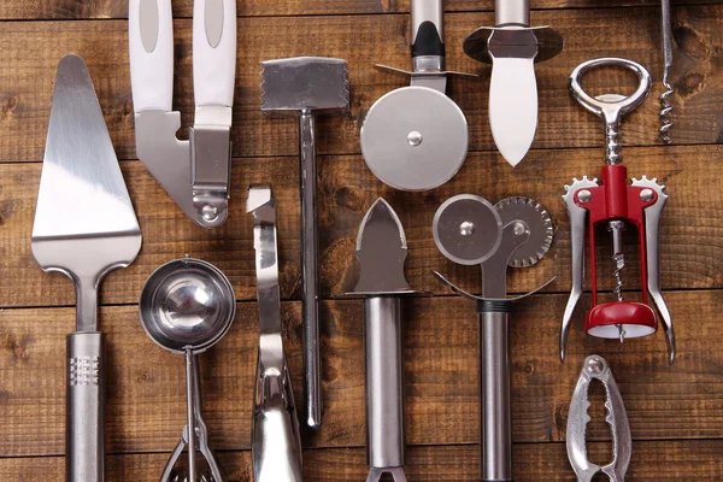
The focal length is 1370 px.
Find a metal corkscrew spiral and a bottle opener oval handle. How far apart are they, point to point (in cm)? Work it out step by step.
Metal corkscrew spiral: pixel (618, 263), depth ≈ 83.2 cm
Bottle opener oval handle: pixel (610, 100), depth ≈ 85.0 cm
Offset across the image ≈ 10.0 cm
Depth offset = 85.0 - 83.2 = 1.8 cm
Distance = √(offset across the image² + depth offset²) = √(10.0² + 1.8²) = 10.2 cm
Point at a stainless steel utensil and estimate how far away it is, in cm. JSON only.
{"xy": [309, 100], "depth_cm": 83.1}
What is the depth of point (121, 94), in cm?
86.3
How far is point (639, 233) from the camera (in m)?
0.83
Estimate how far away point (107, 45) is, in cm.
86.5
